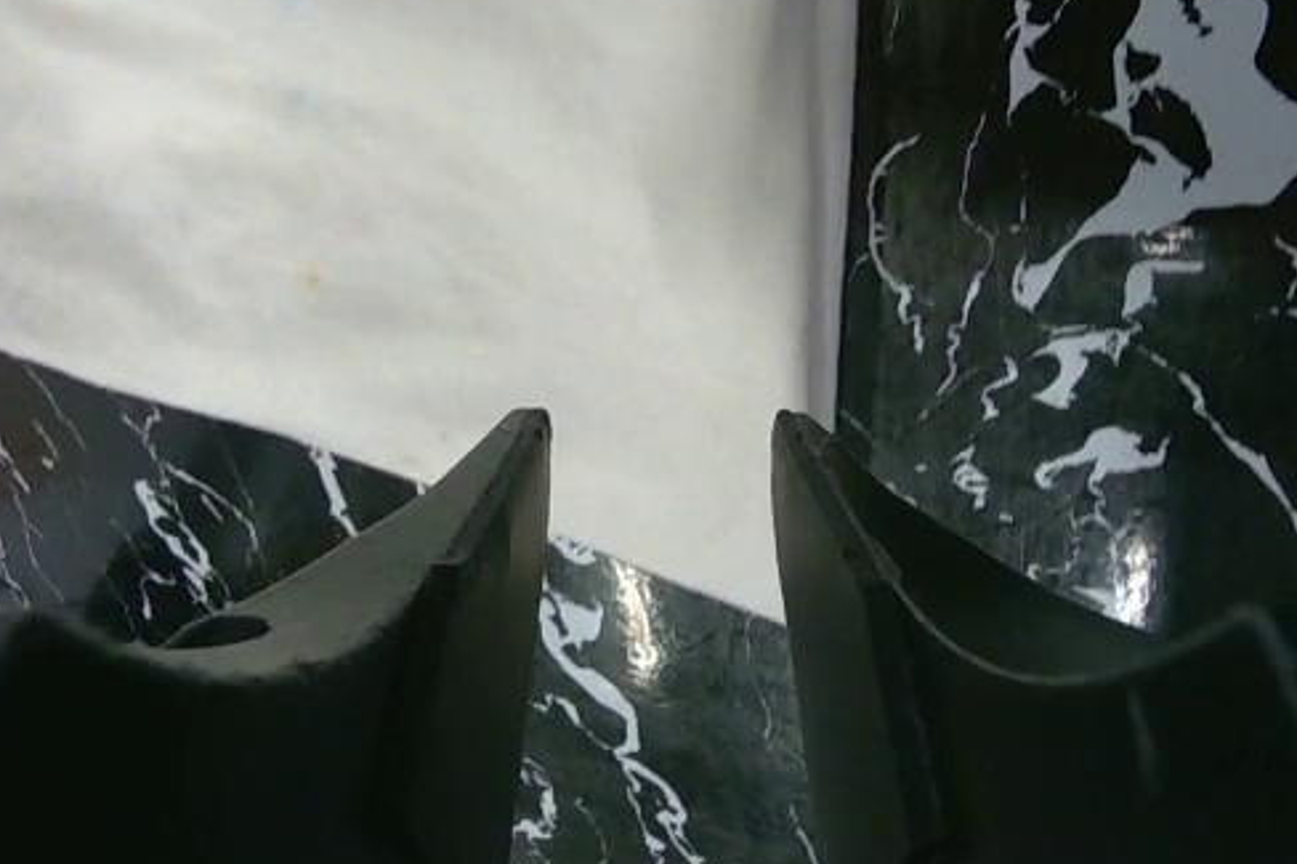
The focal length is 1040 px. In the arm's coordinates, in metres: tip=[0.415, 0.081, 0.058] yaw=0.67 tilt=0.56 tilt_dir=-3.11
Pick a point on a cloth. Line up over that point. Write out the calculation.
Cloth: pixel (368, 14)
Going straight down, the gripper lands at: (752, 310)
Error right in the image ≈ -0.073 m
Error up in the image ≈ 0.042 m
Image right, in the arm's axes = (cos(yaw), sin(yaw)) = (cos(0.67), sin(0.67)) = (0.784, 0.621)
Image up, in the arm's axes = (-sin(yaw), cos(yaw)) = (-0.621, 0.784)
Move = error right · image right + error up · image up = -0.073 · (0.784, 0.621) + 0.042 · (-0.621, 0.784) = (-0.083, -0.012) m
Target = tip + move = (0.415, 0.081) + (-0.083, -0.012) = (0.332, 0.069) m
Length of the move = √((-0.083)² + (-0.012)²) = 0.084 m
Already lined up (within 0.02 m)? 0.084 ≥ 0.02, so no
